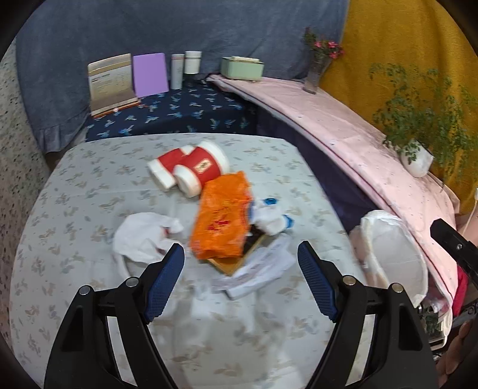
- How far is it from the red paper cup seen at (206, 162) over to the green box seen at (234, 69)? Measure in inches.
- roughly 27.2 in
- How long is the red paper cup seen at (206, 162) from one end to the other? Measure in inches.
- roughly 3.7 in
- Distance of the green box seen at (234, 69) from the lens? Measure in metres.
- roughly 0.726 m
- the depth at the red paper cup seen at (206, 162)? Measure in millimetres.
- roughly 291 mm
